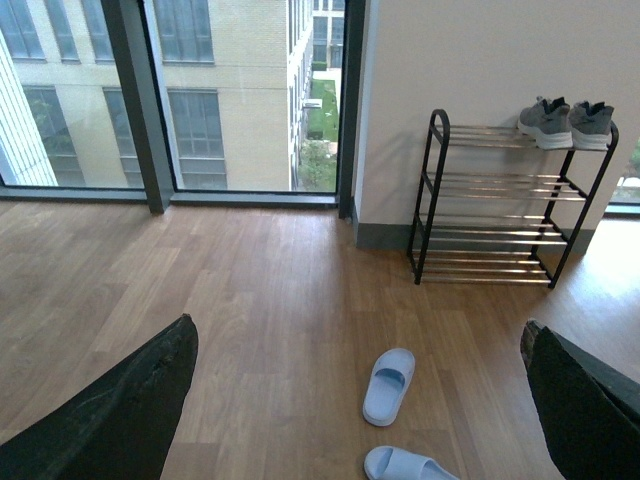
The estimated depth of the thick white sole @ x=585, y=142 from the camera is 100.6 centimeters.
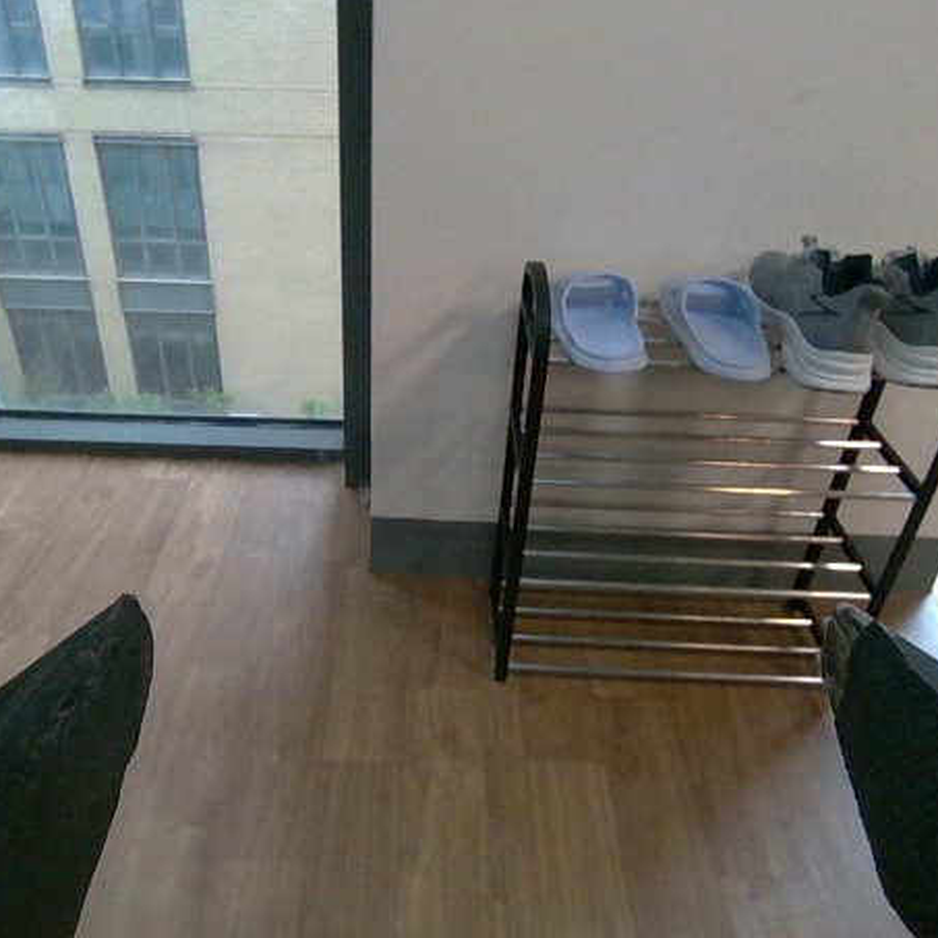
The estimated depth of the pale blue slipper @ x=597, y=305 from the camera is 93.4 centimeters.
